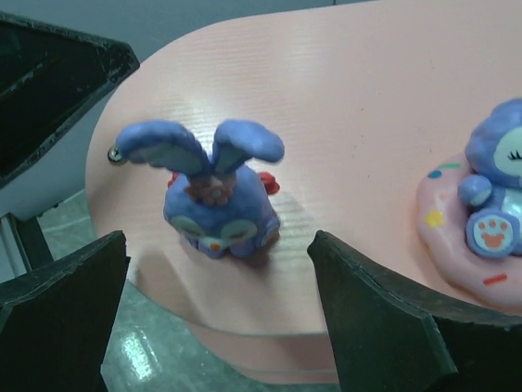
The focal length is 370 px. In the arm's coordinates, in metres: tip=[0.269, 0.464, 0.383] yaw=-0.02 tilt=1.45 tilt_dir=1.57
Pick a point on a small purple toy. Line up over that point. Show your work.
Small purple toy: pixel (491, 191)
Where the gripper would land: (219, 240)
Error right in the picture ≈ 0.098 m
Error up in the picture ≈ 0.004 m
Picture right, in the arm's axes = (cos(yaw), sin(yaw)) = (cos(-0.02), sin(-0.02)) = (1.000, -0.020)
Picture up, in the arm's axes = (-sin(yaw), cos(yaw)) = (0.020, 1.000)
Move = error right · picture right + error up · picture up = 0.098 · (1.000, -0.020) + 0.004 · (0.020, 1.000) = (0.098, 0.002) m
Target = tip + move = (0.269, 0.464) + (0.098, 0.002) = (0.367, 0.466) m
Distance to move = √(0.098² + 0.002²) = 0.098 m
Lined up already (within 0.02 m)? 0.098 ≥ 0.02, so no
